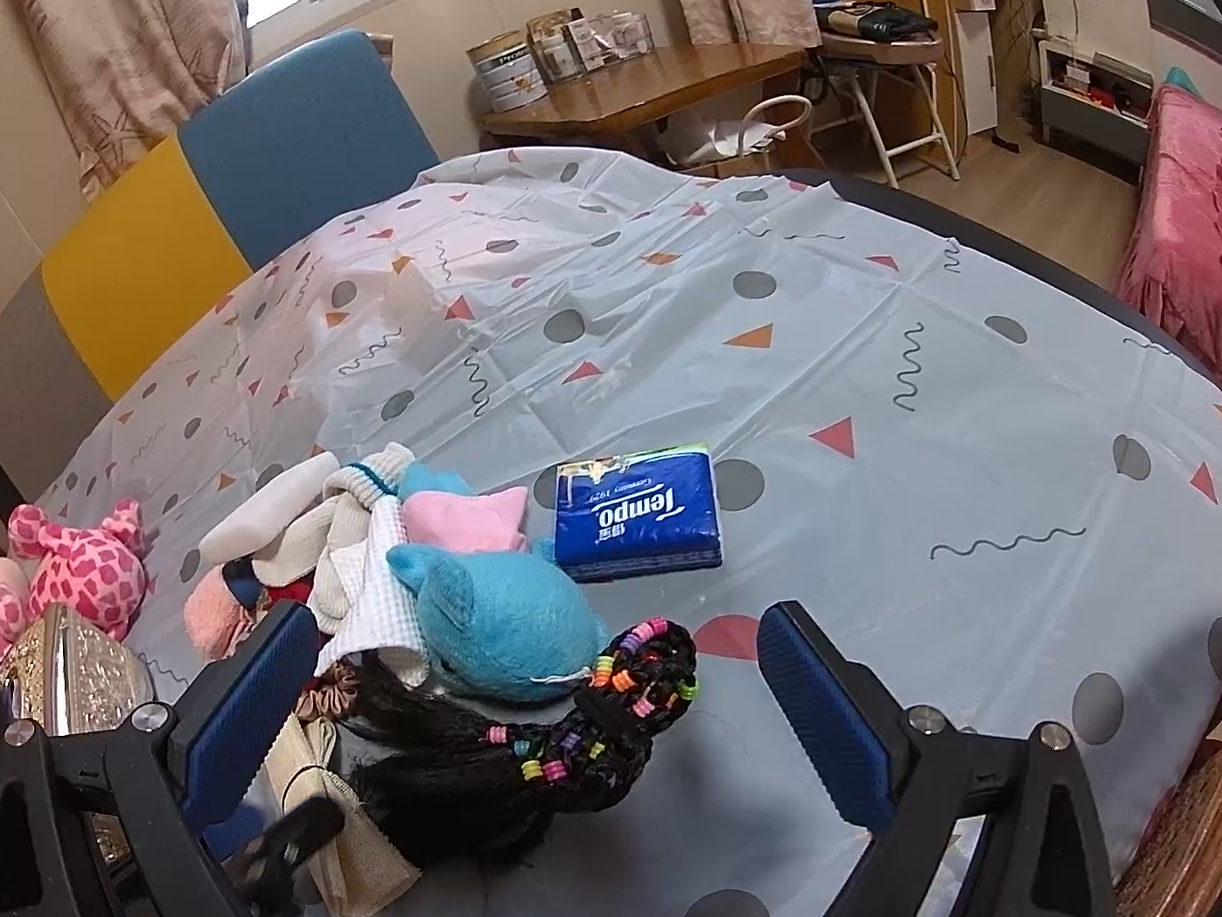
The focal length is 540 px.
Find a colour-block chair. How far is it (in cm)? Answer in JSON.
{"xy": [217, 219], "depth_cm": 72.9}
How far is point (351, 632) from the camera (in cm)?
19.6
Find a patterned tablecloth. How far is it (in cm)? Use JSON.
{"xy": [855, 324], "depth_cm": 28.1}
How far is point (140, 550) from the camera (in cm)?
39.7
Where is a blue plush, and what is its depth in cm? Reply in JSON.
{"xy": [506, 612], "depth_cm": 17.8}
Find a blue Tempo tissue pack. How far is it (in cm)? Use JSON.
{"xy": [637, 516], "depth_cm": 22.6}
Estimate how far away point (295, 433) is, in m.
0.404
